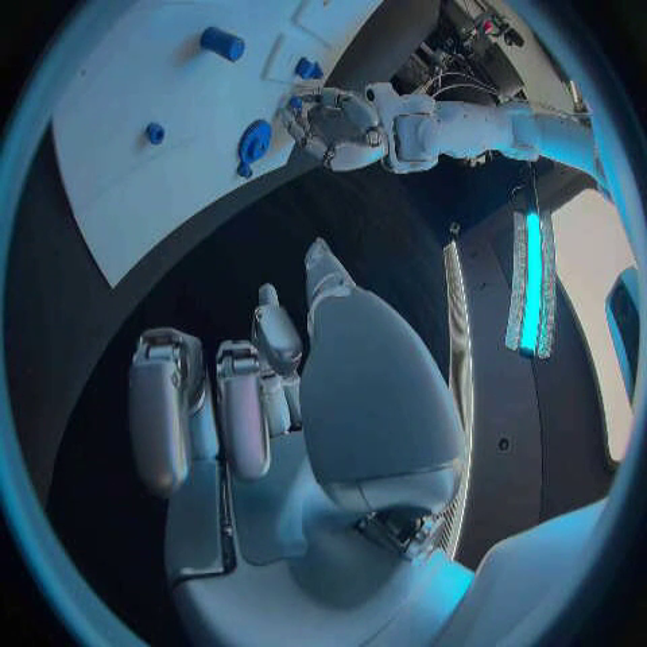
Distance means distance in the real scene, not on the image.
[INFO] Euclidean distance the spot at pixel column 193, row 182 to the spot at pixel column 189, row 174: 0.015 m
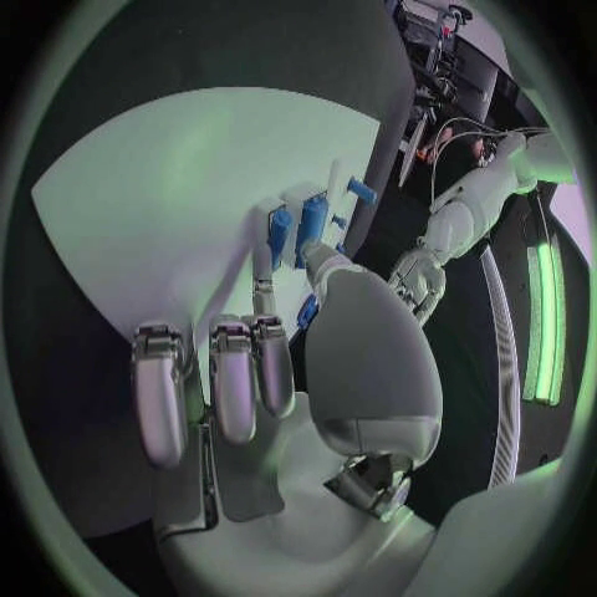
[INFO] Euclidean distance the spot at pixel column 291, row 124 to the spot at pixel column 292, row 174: 0.035 m
